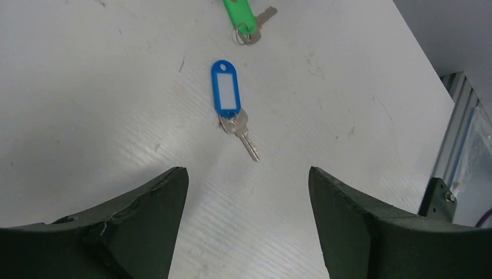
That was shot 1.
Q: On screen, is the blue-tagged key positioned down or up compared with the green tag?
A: Down.
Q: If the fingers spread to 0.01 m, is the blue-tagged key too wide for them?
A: Yep.
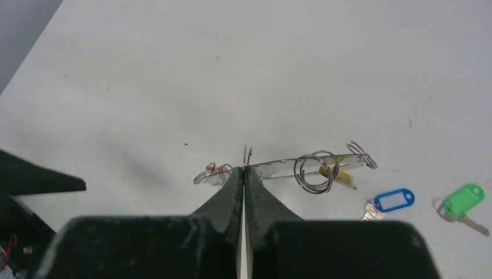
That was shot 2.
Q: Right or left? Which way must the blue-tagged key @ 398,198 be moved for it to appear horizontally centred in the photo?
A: Left.
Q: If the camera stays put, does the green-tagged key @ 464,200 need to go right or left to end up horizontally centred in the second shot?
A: Left.
